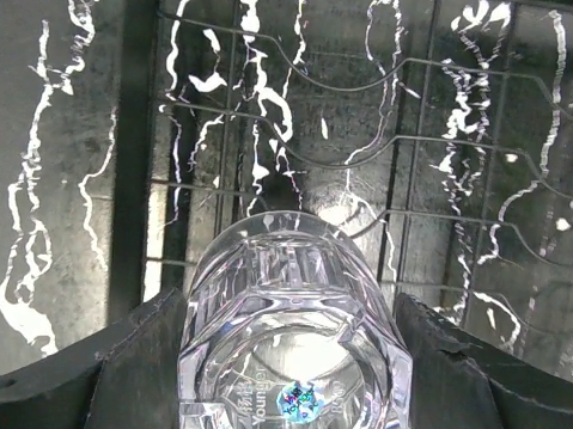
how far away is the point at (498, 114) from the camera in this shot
244 mm, roughly.
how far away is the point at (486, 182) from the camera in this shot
247 mm, roughly.
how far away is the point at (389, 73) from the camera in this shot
239 mm, roughly.
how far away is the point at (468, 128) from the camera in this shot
244 mm, roughly.
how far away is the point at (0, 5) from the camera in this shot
225 mm, roughly.
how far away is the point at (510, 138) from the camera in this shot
245 mm, roughly.
